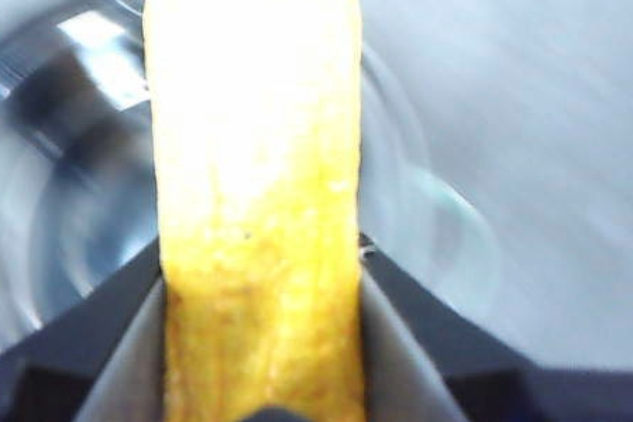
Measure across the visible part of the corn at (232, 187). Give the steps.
True span ≈ 3.4 cm
Endpoints: (157, 189), (357, 185)
Span in the image = √((357 − 157)² + (189 − 185)²) = 200 px
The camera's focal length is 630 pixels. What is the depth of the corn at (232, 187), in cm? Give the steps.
Depth = focal length × true span ÷ span in the image = 630 × 3.4 ÷ 200 = 10.7 cm
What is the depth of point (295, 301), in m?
0.099
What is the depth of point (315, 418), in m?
0.098
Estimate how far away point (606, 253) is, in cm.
40.3
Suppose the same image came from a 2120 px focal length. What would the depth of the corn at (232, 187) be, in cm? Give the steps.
Depth = focal length × true span ÷ span in the image = 2120 × 3.4 ÷ 200 = 36.0 cm
